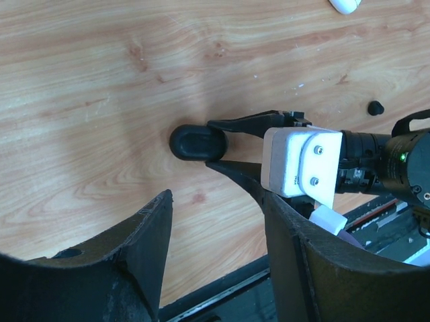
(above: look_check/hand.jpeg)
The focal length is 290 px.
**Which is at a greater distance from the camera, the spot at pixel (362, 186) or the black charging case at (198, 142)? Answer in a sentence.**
In this photo, of the spot at pixel (362, 186) and the black charging case at (198, 142), the more distant one is the black charging case at (198, 142).

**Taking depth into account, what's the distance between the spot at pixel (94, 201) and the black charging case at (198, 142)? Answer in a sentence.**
The direct distance between the spot at pixel (94, 201) and the black charging case at (198, 142) works out to 4.9 in.

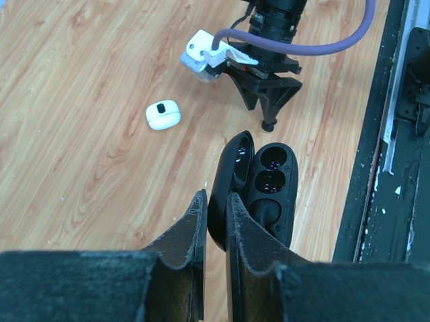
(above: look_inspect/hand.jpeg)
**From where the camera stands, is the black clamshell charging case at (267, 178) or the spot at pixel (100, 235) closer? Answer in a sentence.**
Of the black clamshell charging case at (267, 178) and the spot at pixel (100, 235), nearest the camera position is the black clamshell charging case at (267, 178).

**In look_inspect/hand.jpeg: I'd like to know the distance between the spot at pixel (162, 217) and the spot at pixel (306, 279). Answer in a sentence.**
The distance from the spot at pixel (162, 217) to the spot at pixel (306, 279) is 16.4 in.

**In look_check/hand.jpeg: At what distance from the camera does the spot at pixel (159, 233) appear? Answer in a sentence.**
The range from the camera to the spot at pixel (159, 233) is 4.3 in.

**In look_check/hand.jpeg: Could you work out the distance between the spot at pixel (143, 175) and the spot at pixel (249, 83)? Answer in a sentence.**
Taking depth into account, the spot at pixel (143, 175) and the spot at pixel (249, 83) are 6.5 in apart.

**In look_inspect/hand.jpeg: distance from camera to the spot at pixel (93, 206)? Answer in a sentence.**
The distance between the lens and the spot at pixel (93, 206) is 17.3 in.

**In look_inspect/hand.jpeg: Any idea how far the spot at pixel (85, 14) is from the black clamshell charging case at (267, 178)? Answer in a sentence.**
The estimated distance from the black clamshell charging case at (267, 178) to the spot at pixel (85, 14) is 22.4 in.

